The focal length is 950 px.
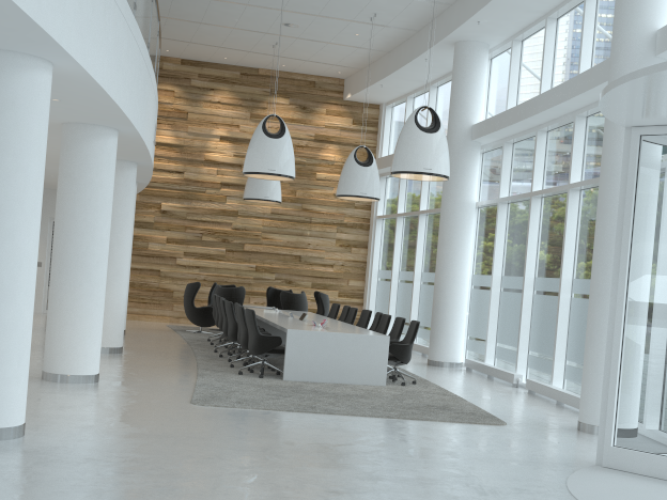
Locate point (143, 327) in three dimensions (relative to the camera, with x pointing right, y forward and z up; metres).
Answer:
(-4.34, 21.80, -1.78)

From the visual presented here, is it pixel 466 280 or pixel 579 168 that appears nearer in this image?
pixel 579 168

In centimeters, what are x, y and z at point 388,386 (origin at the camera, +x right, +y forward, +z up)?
(80, 1364, -198)

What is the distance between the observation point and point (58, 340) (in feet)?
37.3

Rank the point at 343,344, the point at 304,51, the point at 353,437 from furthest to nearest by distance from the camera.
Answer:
the point at 304,51 → the point at 343,344 → the point at 353,437

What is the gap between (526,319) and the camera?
15548mm

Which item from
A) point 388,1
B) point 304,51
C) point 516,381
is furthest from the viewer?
point 304,51

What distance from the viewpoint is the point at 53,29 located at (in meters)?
7.07

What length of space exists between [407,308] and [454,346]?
188 inches

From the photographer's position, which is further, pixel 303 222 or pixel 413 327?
pixel 303 222

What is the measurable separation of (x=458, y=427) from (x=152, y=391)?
3642 millimetres

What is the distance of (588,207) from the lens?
1366cm

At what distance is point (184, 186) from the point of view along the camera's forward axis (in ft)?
79.8

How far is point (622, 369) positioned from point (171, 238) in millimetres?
17176

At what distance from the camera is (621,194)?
868 cm

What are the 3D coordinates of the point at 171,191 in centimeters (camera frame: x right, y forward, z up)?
(-409, 2424, 146)

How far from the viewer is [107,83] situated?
9.16 meters

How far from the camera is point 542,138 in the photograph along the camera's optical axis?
615 inches

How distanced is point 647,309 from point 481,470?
211 cm

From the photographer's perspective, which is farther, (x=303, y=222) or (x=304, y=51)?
(x=303, y=222)

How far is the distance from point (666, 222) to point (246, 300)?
1709 centimetres

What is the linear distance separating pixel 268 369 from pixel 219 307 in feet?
12.3

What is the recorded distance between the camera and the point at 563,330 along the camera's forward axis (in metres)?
14.0
